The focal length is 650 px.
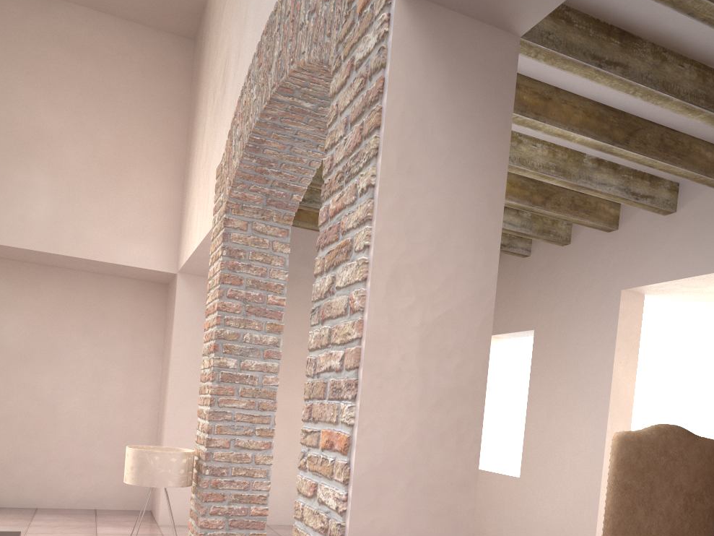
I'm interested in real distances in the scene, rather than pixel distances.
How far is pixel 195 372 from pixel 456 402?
4.47m

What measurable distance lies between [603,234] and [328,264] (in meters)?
3.79

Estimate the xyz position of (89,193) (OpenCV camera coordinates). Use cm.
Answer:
(-223, -59, 591)

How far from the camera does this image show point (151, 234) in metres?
6.04

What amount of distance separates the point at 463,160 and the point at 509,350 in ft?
27.5

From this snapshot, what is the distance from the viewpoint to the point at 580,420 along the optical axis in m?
4.99

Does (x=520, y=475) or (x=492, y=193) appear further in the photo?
(x=520, y=475)

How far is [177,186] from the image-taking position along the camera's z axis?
20.3ft

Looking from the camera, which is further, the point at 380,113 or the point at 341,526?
the point at 380,113

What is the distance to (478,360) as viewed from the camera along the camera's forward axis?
72.2 inches

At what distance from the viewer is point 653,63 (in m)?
3.19

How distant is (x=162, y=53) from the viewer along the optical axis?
636 centimetres

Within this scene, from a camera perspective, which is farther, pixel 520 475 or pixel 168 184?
pixel 168 184

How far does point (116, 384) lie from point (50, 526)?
1.56 meters

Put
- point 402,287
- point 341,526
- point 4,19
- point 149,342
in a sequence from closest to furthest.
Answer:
point 341,526 < point 402,287 < point 4,19 < point 149,342

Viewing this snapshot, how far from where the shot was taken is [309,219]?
5.92 meters

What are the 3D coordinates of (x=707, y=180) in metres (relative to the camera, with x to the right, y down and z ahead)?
(2.07, -0.50, 4.07)

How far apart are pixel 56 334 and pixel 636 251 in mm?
5047

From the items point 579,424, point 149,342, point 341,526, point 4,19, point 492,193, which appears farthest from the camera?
point 149,342

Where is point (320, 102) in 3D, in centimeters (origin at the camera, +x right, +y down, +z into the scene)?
(-15, -68, 310)

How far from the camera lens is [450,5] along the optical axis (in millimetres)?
1943

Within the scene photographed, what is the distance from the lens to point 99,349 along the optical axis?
249 inches

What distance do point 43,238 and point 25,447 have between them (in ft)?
6.26
